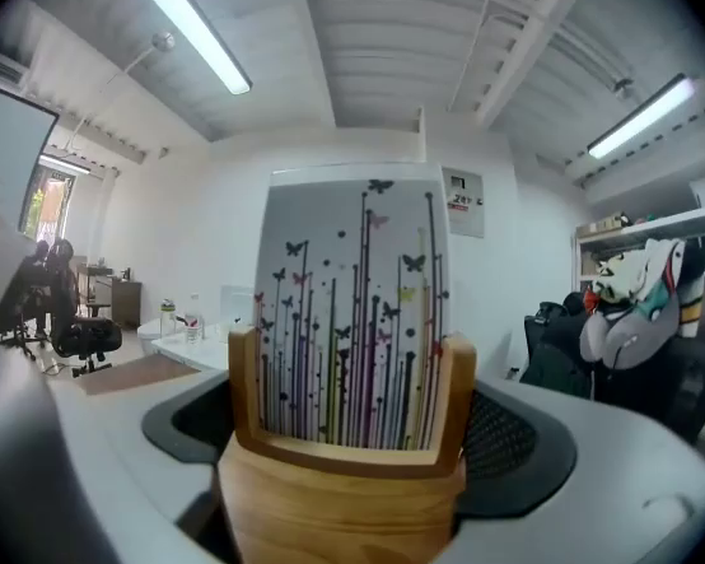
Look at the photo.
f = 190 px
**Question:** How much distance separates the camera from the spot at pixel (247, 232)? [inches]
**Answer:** I'd say 68.8 in.

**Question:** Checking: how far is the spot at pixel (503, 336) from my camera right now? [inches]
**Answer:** The depth is 54.1 in.

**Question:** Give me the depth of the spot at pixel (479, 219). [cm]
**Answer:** That's 140.6 cm.

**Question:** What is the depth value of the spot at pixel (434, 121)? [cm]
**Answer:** Maybe 145.3 cm.

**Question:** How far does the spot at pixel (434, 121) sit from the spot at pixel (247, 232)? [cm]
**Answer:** It comes to 213.5 cm.

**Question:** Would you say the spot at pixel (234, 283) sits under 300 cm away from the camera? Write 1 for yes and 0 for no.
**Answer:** 1

